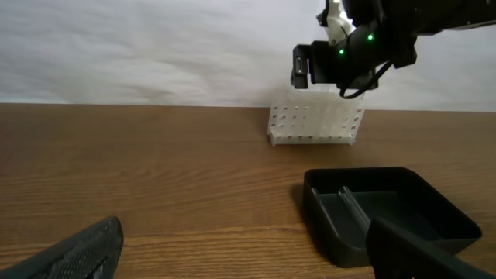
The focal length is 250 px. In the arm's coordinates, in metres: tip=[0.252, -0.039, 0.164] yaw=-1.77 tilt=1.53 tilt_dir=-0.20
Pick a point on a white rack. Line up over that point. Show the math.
White rack: at (317, 123)
Spot straight below the gripper: below the image
Error right in the image ≈ 0.146 m
Error up in the image ≈ 0.382 m
Image right, in the arm's axes = (cos(yaw), sin(yaw)) = (cos(-1.77), sin(-1.77)) = (-0.198, -0.980)
Image up, in the arm's axes = (-sin(yaw), cos(yaw)) = (0.980, -0.198)
Move = error right × image right + error up × image up = 0.146 × (-0.198, -0.980) + 0.382 × (0.980, -0.198) = (0.345, -0.219) m
Target = tip + move = (0.252, -0.039) + (0.345, -0.219) = (0.597, -0.258) m
Length of the move = √(0.345² + (-0.219)²) = 0.409 m
Lined up already (within 0.02 m)? 0.409 ≥ 0.02, so no
